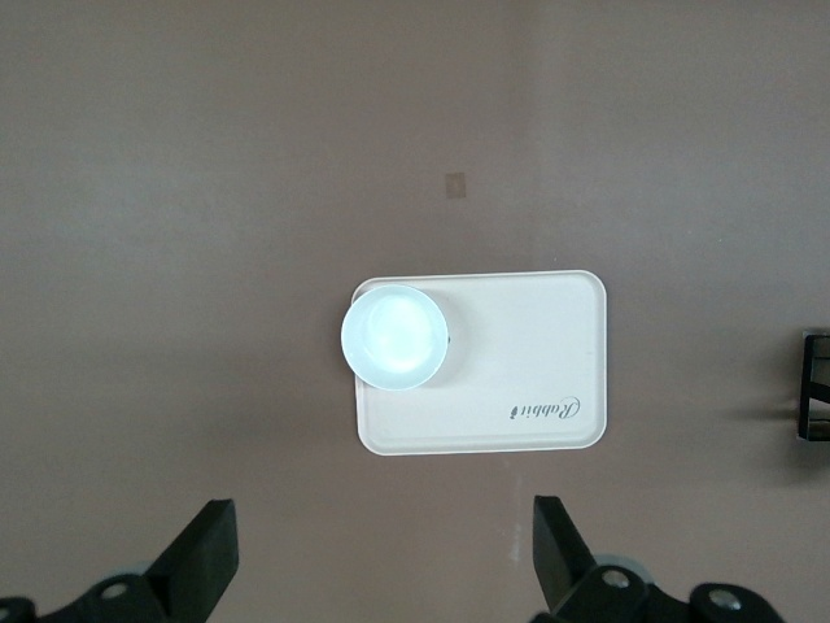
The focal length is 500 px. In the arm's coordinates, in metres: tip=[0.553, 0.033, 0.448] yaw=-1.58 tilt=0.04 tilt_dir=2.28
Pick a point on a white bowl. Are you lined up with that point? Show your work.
White bowl: at (396, 336)
Going straight down, the gripper lands at: (421, 328)
Error right in the picture ≈ -0.030 m
Error up in the picture ≈ -0.009 m
Picture right, in the arm's axes = (cos(yaw), sin(yaw)) = (cos(-1.58), sin(-1.58)) = (-0.009, -1.000)
Picture up, in the arm's axes = (-sin(yaw), cos(yaw)) = (1.000, -0.009)
Move = error right * picture right + error up * picture up = -0.030 * (-0.009, -1.000) + (-0.009) * (1.000, -0.009) = (-0.009, 0.030) m
New position = tip + move = (0.553, 0.033) + (-0.009, 0.030) = (0.544, 0.063) m
Distance to move = sqrt((-0.009)^2 + 0.030^2) = 0.031 m
Lined up (within 0.02 m)? 0.031 >= 0.02, so no
